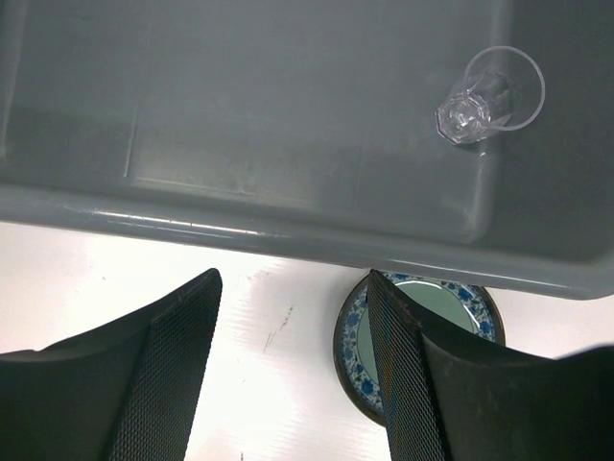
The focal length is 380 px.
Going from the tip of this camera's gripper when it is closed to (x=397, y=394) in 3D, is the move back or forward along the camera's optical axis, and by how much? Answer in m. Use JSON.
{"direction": "back", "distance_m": 0.050}

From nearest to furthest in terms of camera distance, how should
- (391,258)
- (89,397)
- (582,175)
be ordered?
1. (89,397)
2. (391,258)
3. (582,175)

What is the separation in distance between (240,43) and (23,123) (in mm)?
203

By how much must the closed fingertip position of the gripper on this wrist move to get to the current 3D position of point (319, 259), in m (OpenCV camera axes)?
(0.013, -0.003, 0.049)

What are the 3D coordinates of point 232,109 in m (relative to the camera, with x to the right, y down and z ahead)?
(-0.066, -0.110, 0.335)

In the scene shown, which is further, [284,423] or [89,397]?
[284,423]

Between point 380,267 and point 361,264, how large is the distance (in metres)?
0.010

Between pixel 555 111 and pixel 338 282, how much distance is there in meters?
0.212

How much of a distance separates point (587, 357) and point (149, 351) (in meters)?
0.080

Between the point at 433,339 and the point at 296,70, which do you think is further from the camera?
the point at 296,70

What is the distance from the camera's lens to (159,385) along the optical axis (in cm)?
9.0

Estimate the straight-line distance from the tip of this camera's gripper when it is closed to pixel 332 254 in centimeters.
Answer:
5.1

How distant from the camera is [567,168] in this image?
0.833 ft

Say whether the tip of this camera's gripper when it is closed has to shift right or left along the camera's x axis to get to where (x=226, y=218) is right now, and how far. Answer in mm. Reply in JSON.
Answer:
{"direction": "left", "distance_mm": 35}

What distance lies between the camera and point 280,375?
12.92 inches

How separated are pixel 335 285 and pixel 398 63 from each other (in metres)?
0.210

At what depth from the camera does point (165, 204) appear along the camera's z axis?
0.653 ft

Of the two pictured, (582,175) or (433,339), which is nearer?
(433,339)

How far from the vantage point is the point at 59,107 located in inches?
12.95

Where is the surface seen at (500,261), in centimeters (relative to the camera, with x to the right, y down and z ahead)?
(10.2, 1.5, 19.7)

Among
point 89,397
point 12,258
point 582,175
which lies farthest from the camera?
point 12,258

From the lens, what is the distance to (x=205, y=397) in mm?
324

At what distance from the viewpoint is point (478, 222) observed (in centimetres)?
34.0

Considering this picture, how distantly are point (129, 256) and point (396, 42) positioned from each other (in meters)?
0.308

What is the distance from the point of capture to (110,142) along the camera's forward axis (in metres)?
0.329

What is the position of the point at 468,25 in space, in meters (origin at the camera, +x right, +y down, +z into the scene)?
(0.151, -0.195, 0.348)

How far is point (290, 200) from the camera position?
1.092 ft
